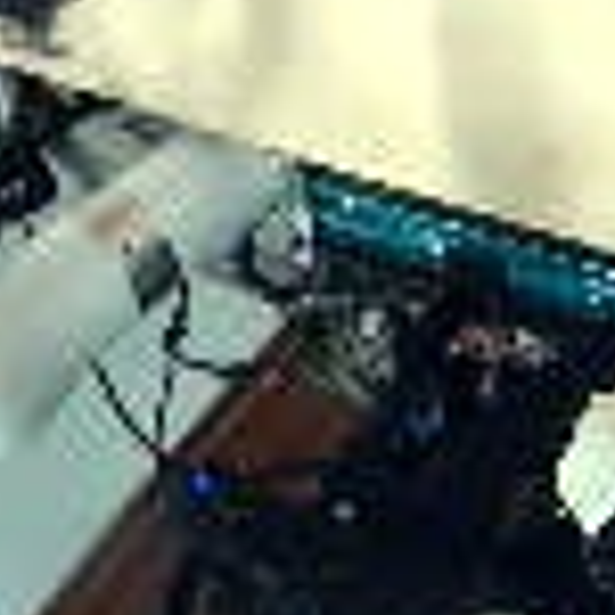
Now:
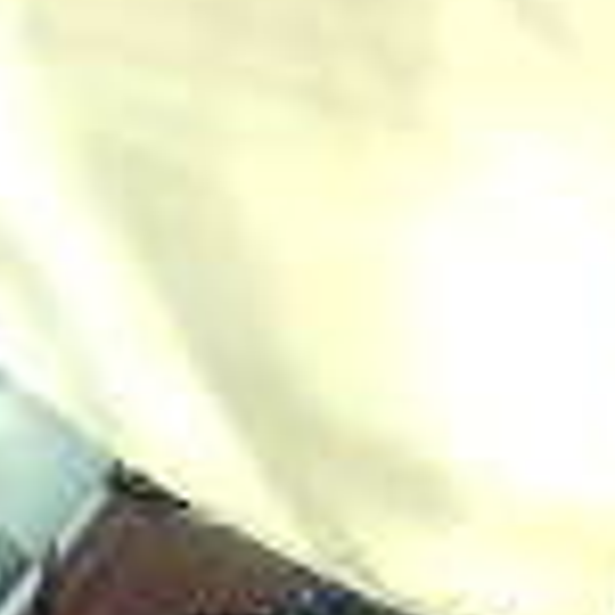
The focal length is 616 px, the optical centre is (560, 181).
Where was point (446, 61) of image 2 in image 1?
out of view
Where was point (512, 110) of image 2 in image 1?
out of view
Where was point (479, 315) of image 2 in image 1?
out of view
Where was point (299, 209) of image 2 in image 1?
out of view
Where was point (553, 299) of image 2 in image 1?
out of view
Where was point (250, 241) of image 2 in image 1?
out of view
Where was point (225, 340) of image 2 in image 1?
out of view
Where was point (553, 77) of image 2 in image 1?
out of view
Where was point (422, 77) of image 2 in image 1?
out of view
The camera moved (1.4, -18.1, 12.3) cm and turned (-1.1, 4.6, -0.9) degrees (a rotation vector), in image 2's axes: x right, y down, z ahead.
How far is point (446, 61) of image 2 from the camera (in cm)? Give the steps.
Same point in image 1: out of view, so can't triangulate
Depth ≈ 7.7 cm
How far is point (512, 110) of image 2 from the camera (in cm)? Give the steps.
Same point in image 1: out of view, so can't triangulate
Depth ≈ 7.8 cm
